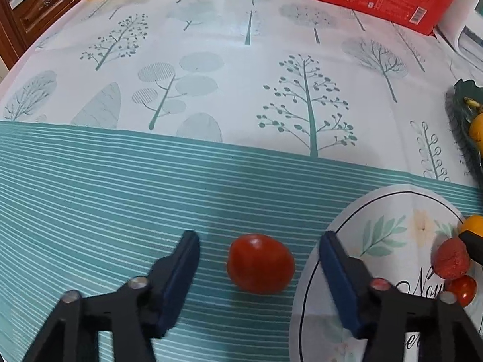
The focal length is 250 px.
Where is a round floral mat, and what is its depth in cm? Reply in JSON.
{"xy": [409, 223], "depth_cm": 16.2}
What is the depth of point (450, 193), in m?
0.179
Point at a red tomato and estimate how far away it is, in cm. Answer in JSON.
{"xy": [260, 263], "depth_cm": 11.7}
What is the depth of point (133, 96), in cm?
19.2
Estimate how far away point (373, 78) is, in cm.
23.6
